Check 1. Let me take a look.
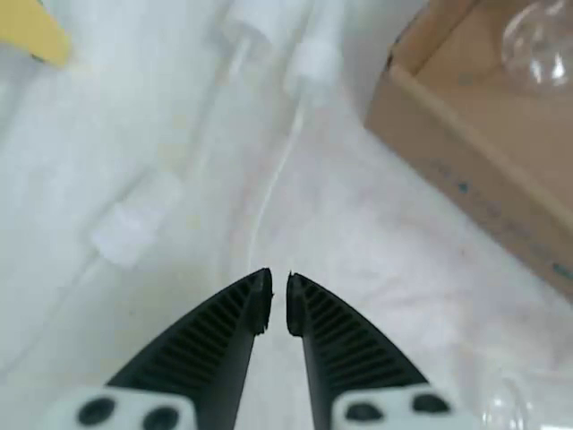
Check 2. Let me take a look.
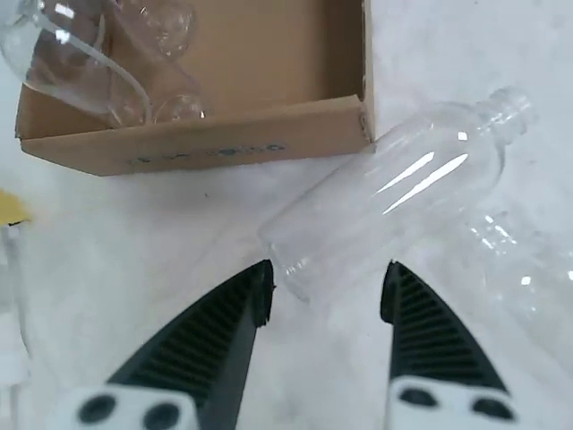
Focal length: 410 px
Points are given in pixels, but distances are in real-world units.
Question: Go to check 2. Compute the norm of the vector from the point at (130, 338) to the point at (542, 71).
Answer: Approximately 237 mm.

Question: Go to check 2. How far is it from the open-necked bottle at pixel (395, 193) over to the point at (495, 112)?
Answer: Approximately 54 mm.

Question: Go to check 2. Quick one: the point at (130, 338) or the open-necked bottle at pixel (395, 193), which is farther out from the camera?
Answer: The point at (130, 338).

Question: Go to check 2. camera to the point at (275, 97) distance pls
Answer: Approximately 211 mm.

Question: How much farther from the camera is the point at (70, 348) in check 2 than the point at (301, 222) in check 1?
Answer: 40 mm.

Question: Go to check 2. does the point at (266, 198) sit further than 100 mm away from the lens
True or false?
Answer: True.

